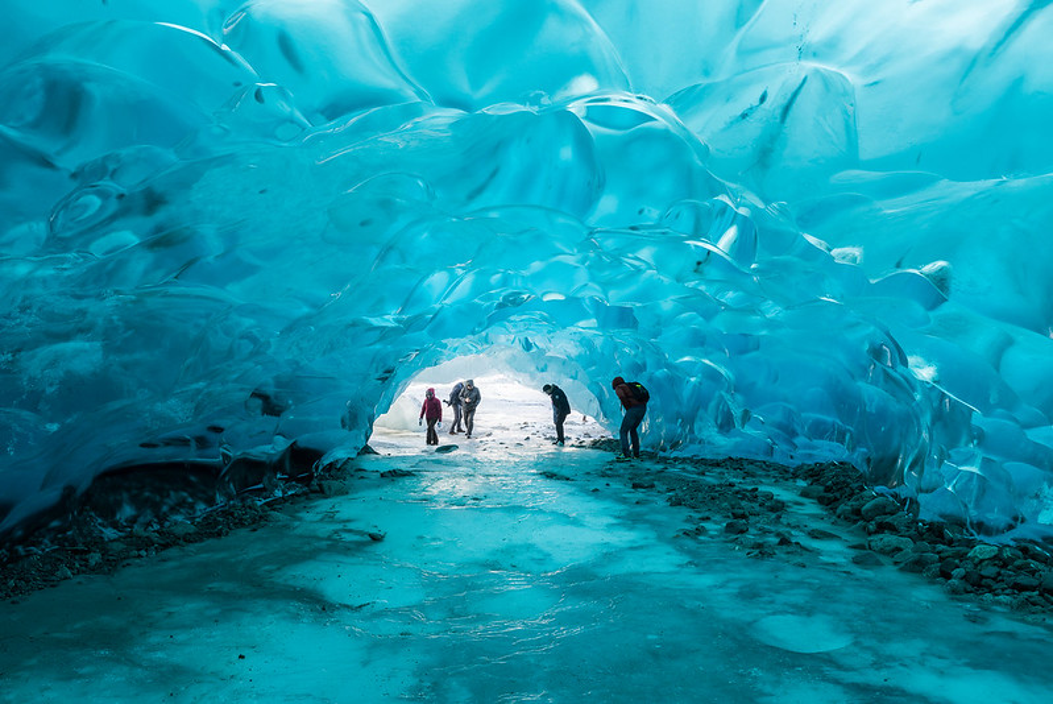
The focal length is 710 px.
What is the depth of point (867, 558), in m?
5.62
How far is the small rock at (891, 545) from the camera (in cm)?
600.4
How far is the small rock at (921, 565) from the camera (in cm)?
535.5
